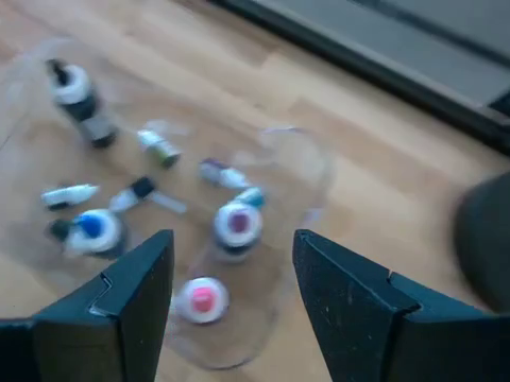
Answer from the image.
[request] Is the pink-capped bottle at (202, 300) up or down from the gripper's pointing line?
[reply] down
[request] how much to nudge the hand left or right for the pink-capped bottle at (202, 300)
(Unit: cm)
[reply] left by 1.5cm
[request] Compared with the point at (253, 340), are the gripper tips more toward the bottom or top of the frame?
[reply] top
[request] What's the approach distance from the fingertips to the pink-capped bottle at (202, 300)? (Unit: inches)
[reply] 3.2in
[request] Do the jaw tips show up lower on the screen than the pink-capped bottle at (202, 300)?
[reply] no
